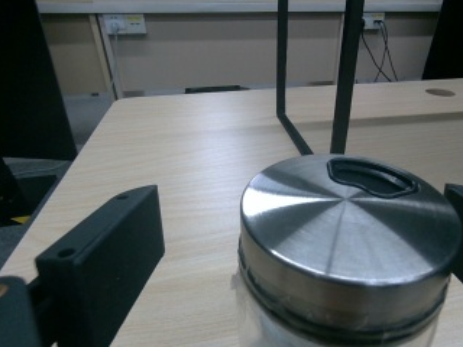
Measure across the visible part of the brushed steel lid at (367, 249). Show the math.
Real size ≈ 5.2 cm
Opposite edges: (238, 249), (459, 249)
Size in the image = 459 - 238 = 221 px
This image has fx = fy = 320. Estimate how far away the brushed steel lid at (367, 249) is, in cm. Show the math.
Depth = focal length × real size / size in the image = 320 × 5.2 / 221 = 7.5 cm
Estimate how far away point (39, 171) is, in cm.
149.6
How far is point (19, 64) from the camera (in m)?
1.063
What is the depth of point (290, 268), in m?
0.069
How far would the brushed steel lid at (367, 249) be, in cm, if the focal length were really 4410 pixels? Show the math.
Depth = focal length × real size / size in the image = 4410 × 5.2 / 221 = 103.8 cm
